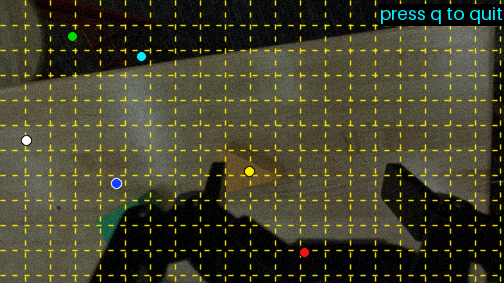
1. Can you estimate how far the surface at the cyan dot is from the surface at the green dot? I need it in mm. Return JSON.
{"answer_mm": 366}
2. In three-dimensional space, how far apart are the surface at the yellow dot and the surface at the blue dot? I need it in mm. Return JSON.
{"answer_mm": 204}
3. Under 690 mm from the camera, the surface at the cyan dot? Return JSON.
{"answer": false}
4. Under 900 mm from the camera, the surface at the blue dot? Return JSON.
{"answer": true}
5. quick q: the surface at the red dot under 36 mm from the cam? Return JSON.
{"answer": false}
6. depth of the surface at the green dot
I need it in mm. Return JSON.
{"answer_mm": 1389}
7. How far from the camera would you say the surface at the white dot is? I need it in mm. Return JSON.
{"answer_mm": 413}
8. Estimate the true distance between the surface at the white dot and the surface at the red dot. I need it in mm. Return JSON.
{"answer_mm": 472}
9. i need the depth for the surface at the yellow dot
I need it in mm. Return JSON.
{"answer_mm": 317}
